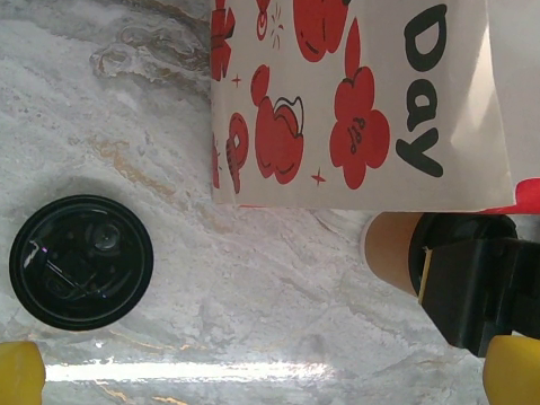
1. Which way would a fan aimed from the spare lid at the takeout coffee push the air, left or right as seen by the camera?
Right.
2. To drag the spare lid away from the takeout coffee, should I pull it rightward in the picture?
No.
